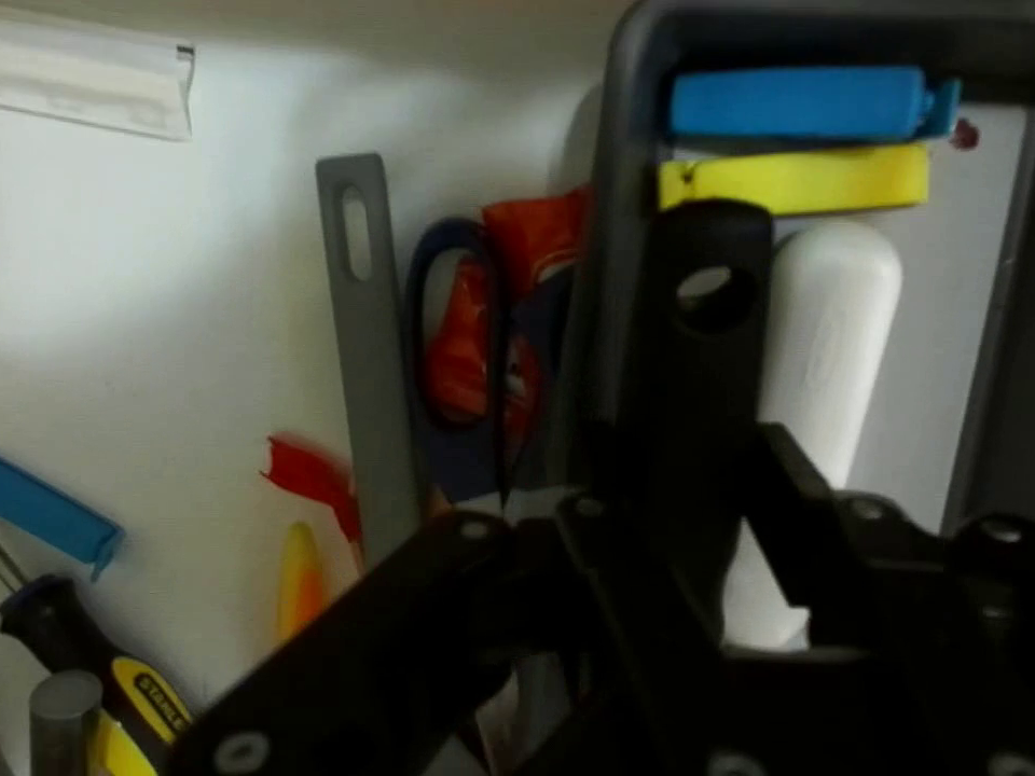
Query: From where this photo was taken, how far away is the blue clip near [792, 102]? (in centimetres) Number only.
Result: 16.9
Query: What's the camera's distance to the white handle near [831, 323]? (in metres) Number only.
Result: 0.185
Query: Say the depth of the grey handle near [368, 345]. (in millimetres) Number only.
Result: 227
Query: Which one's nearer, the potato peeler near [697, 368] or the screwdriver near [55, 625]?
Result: potato peeler
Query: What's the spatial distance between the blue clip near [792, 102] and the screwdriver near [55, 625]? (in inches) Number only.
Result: 10.9
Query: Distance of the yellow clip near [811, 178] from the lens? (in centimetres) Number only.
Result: 18.4
